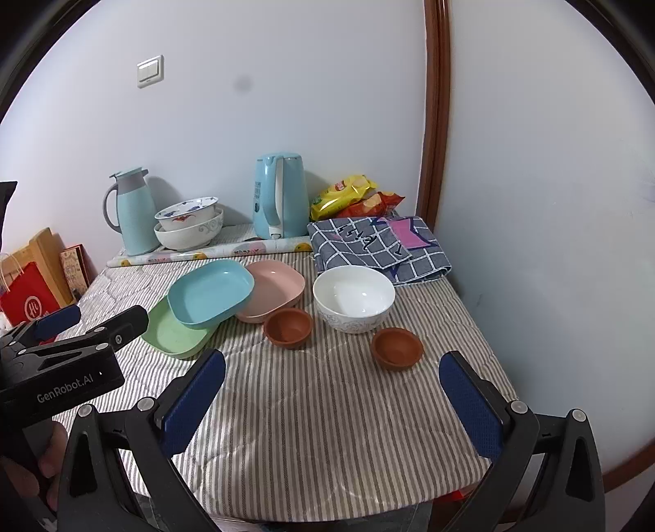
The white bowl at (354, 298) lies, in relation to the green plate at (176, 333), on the right side of it in the image.
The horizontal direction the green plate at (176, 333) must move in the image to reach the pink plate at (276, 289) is right.
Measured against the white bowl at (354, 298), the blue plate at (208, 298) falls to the left in the image.
